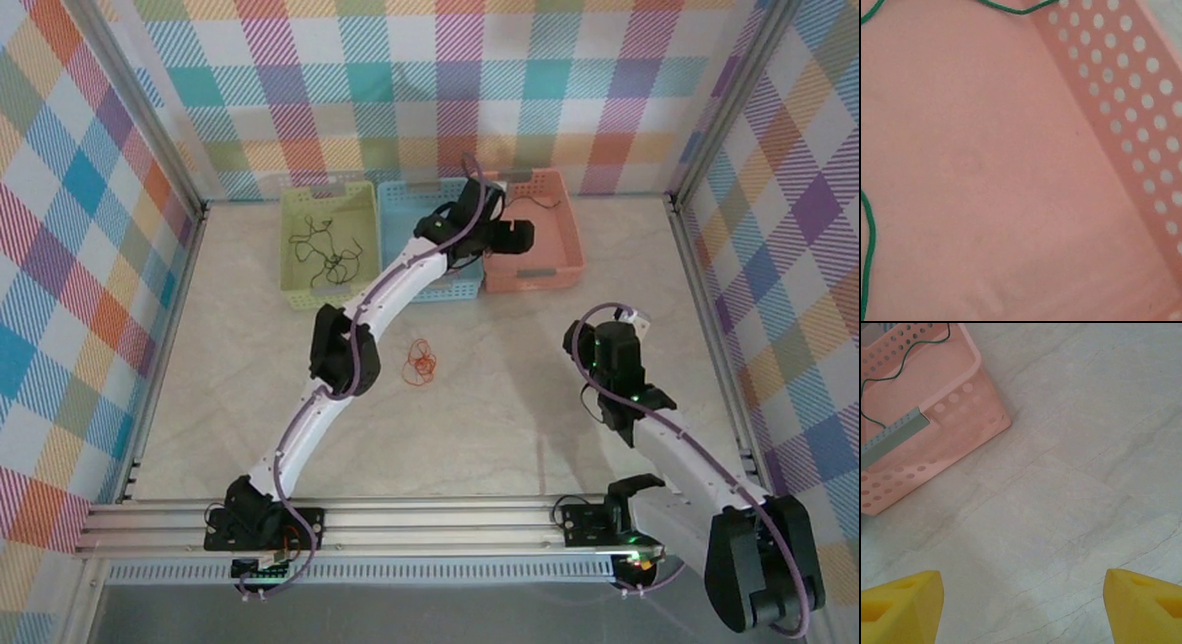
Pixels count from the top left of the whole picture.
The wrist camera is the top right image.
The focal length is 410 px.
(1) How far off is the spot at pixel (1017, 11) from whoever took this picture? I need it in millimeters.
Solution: The spot at pixel (1017, 11) sits about 298 mm away.
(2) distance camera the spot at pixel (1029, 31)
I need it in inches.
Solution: It's 11.8 in away.
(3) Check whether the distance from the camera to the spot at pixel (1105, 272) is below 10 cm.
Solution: no
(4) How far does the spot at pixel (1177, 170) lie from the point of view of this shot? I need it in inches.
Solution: About 9.4 in from the camera.
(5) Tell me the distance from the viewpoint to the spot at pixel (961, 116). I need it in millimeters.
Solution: Around 255 mm.
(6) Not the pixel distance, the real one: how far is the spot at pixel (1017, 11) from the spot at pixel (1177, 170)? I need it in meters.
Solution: Estimated: 0.159 m.
